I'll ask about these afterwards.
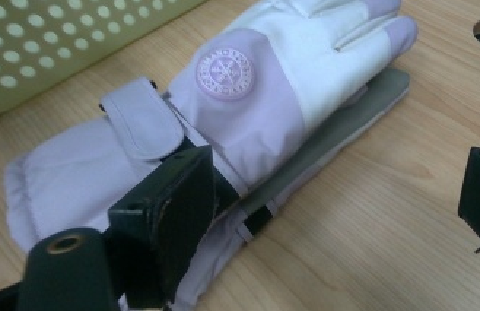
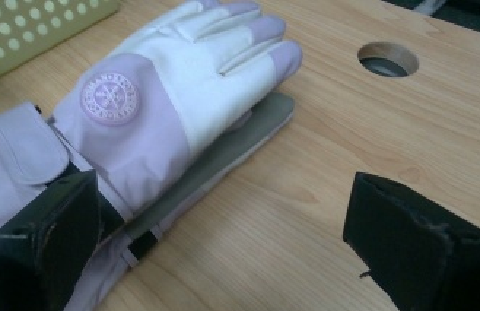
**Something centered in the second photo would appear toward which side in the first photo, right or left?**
right

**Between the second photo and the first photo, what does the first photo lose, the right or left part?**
right

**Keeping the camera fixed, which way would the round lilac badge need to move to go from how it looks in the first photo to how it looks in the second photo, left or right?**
left

